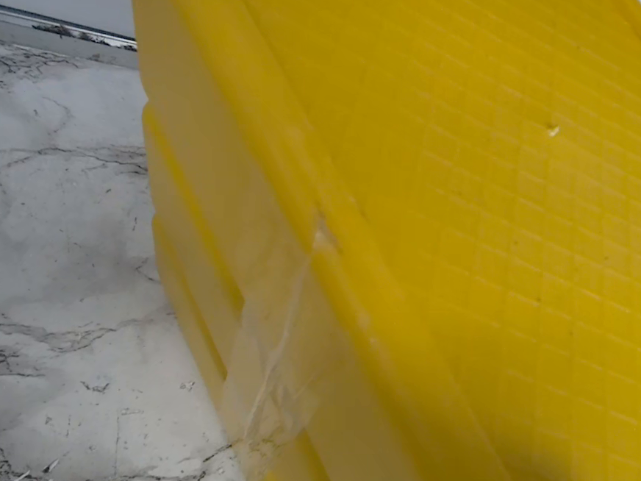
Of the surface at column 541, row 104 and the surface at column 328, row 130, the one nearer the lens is the surface at column 328, row 130.
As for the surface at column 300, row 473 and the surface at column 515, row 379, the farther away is the surface at column 300, row 473.
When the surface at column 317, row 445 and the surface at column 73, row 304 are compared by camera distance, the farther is the surface at column 73, row 304.
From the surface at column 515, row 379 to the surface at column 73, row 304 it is 0.281 metres.
